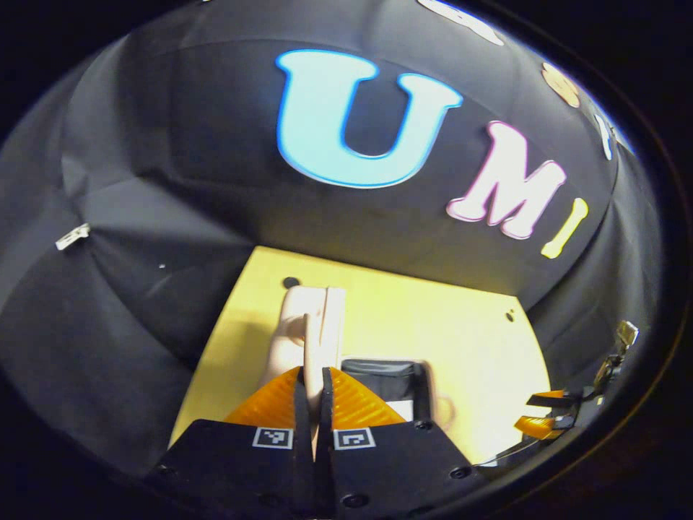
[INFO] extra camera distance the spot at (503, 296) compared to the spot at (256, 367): 33.4 cm
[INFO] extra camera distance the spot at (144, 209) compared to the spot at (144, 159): 6.2 cm
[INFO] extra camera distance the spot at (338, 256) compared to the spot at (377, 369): 18.2 cm
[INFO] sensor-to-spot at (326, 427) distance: 7.1 cm
